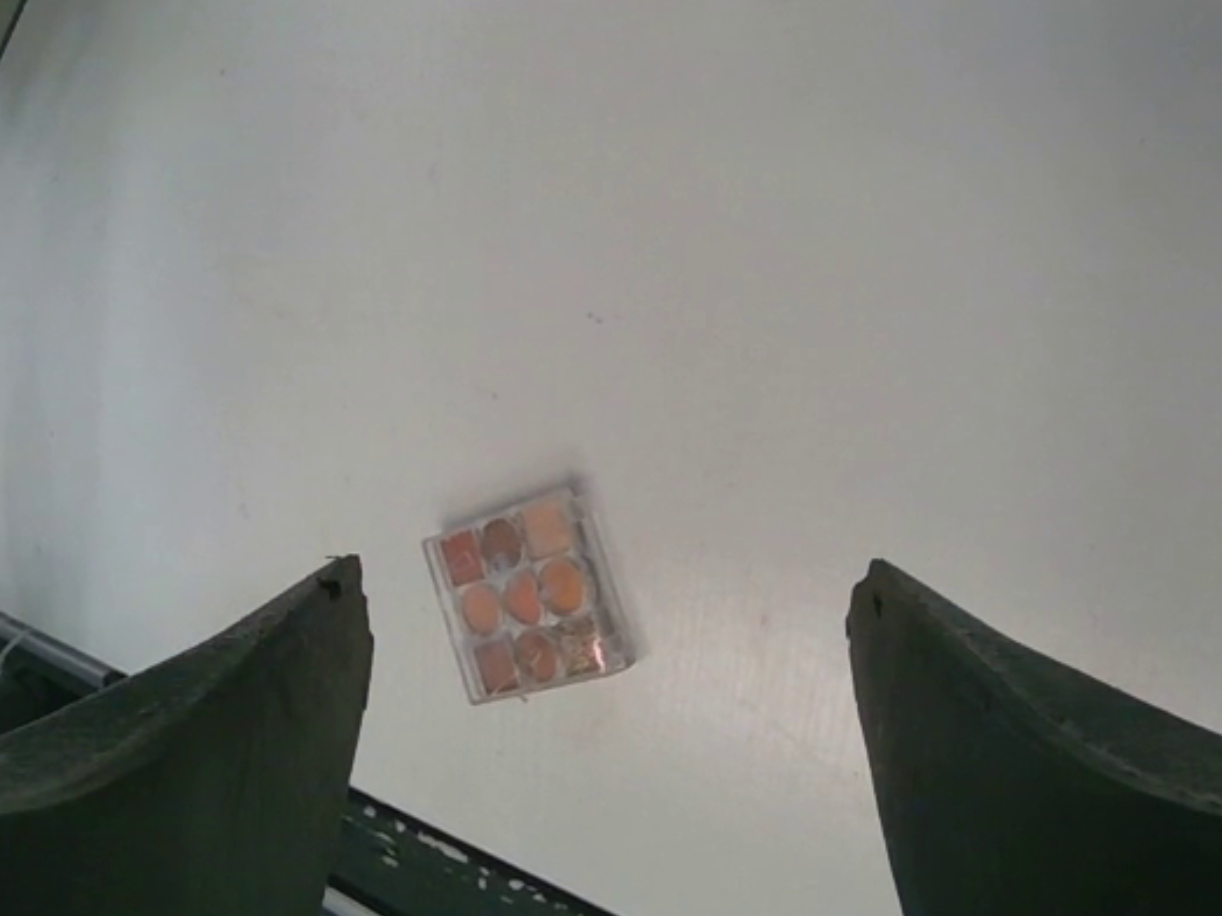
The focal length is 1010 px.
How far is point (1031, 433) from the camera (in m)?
0.26
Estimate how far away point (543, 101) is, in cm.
33.8
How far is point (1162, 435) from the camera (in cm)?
24.5
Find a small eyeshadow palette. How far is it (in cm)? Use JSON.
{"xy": [519, 564], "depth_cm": 35.9}
